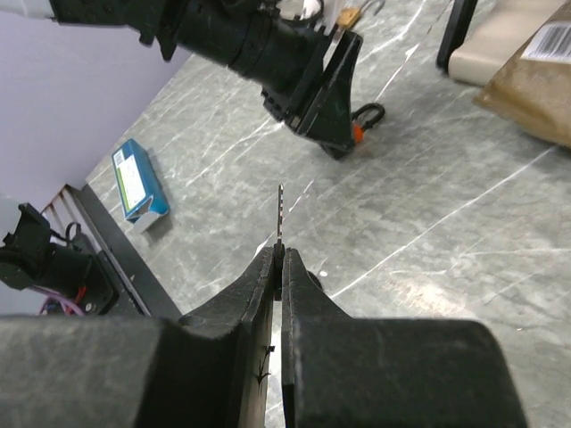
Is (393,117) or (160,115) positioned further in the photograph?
(160,115)

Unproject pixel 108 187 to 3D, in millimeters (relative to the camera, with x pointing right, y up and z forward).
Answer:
(-343, 46, 650)

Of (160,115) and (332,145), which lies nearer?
(332,145)

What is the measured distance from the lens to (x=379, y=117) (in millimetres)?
398

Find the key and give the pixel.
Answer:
[281,215]

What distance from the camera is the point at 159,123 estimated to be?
671 mm

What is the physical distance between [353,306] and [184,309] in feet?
0.68

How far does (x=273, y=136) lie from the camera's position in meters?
0.48

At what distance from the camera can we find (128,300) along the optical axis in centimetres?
46.2

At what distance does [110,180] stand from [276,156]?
38.3 centimetres

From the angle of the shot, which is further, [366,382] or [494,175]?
[494,175]

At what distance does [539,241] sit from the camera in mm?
262

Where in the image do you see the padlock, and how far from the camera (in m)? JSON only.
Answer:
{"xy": [357, 134], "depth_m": 0.387}

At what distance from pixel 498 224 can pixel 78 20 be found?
0.34m

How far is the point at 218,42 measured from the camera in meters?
0.27

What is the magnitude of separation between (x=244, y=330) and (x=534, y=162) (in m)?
0.32

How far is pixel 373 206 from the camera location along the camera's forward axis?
13.69 inches

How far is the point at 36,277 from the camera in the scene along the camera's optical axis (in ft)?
1.48

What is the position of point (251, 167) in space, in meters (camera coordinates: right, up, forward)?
(-0.055, 0.060, 0.470)
